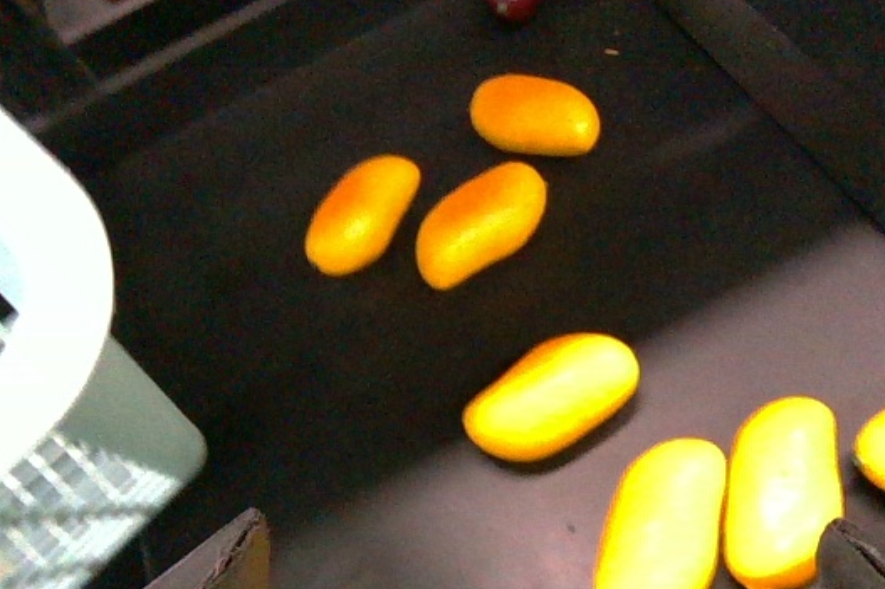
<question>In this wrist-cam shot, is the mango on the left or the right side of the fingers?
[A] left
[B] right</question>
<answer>B</answer>
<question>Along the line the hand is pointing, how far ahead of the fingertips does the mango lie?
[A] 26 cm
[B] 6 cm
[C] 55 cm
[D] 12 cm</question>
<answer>A</answer>
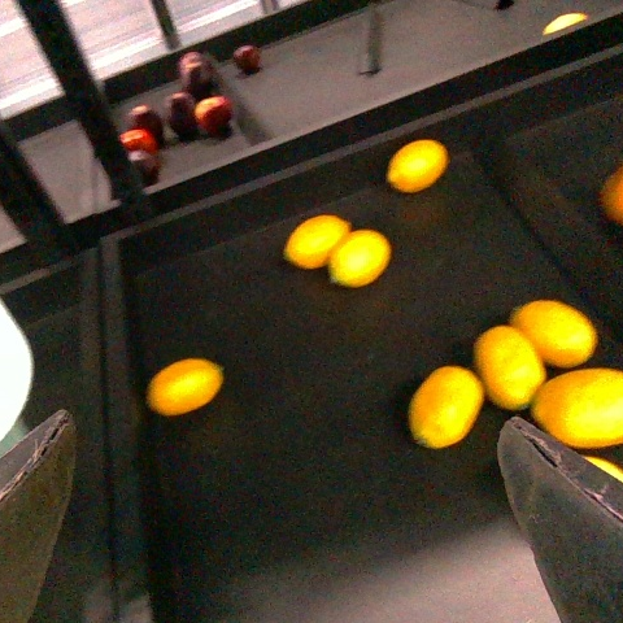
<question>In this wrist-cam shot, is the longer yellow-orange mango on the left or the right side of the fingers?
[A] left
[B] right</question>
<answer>B</answer>
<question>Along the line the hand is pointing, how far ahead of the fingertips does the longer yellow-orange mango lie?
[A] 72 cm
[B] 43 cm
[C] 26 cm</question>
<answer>C</answer>
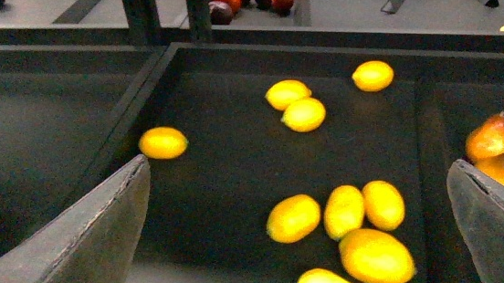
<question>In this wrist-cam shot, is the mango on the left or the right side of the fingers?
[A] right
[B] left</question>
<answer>A</answer>
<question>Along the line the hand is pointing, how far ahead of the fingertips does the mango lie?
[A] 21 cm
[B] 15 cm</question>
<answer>A</answer>
